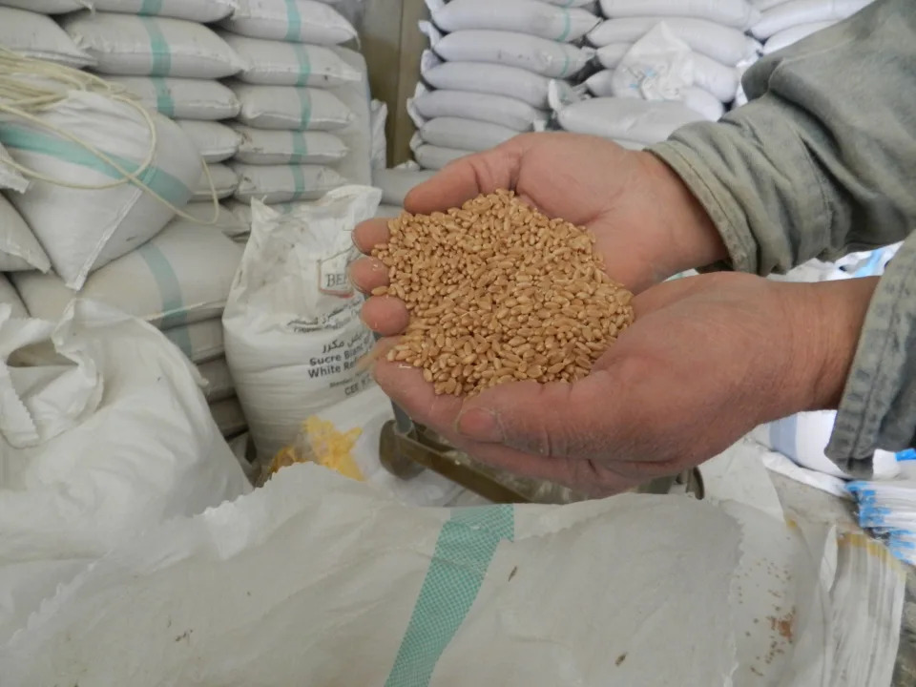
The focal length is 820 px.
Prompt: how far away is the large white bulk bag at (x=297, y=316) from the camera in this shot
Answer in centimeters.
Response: 175.9 cm.

